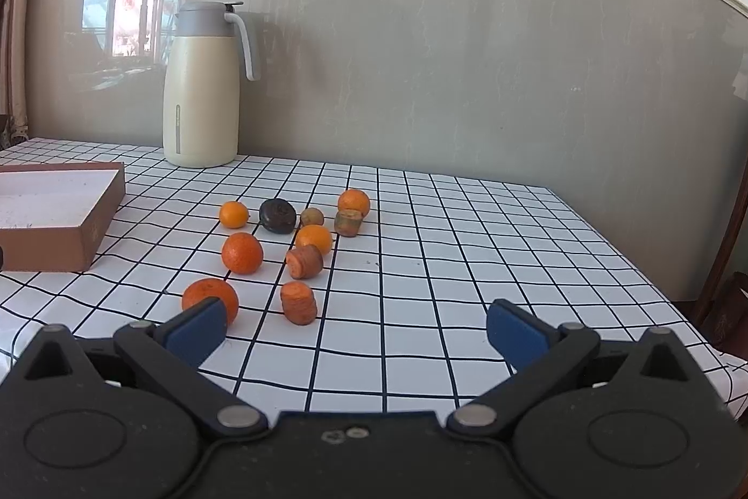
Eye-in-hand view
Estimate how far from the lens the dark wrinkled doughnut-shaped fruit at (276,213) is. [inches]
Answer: 17.3 in
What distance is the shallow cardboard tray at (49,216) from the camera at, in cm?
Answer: 39.4 cm
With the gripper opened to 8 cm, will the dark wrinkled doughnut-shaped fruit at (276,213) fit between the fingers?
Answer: yes
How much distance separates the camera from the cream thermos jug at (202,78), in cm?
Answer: 57.6 cm
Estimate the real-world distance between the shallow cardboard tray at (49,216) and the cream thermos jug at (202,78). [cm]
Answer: 31.4 cm
